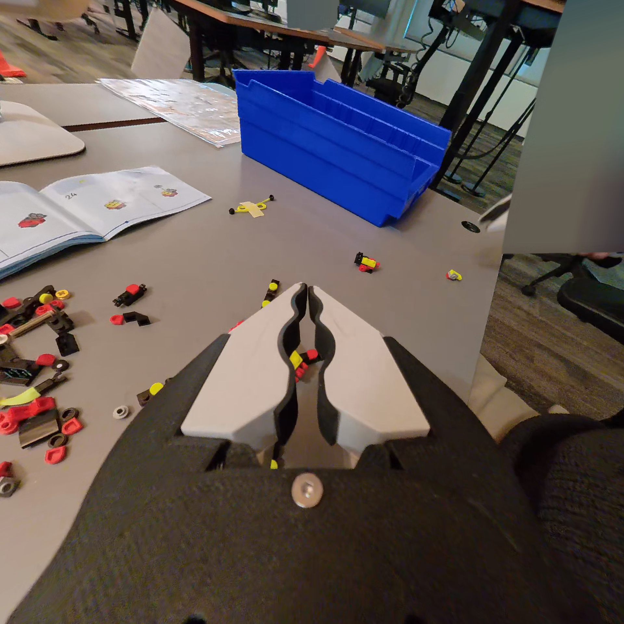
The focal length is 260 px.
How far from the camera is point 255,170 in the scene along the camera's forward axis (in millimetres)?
410

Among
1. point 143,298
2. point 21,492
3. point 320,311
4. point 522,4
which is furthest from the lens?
point 522,4

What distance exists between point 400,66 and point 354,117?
11.675 ft

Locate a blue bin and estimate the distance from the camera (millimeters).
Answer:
(337, 149), 342 millimeters

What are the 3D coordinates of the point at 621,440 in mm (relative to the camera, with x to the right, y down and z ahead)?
(227, 95, 192)

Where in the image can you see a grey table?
(209, 263)

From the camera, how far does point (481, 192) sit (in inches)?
105.29

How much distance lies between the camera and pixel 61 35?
275.9 cm

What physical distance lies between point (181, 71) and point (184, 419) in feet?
9.263

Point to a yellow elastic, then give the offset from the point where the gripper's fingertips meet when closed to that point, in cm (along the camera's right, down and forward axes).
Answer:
[251,207], offset (-7.8, -12.0, 18.5)

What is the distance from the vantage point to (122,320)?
19.9 cm

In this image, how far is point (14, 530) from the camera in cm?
12.4

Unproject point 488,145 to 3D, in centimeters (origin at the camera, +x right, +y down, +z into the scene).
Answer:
(255.7, -240.7, 378.3)

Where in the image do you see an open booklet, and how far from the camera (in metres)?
(84, 209), 0.262 metres

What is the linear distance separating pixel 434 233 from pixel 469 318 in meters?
0.172

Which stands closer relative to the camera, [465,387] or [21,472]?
[21,472]

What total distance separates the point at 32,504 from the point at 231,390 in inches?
5.84

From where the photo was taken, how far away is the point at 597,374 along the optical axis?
4.435 ft

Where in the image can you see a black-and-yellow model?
(300, 359)

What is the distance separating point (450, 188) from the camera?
2553 mm

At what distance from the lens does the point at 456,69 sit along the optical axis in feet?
15.003

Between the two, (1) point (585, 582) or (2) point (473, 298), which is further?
(2) point (473, 298)
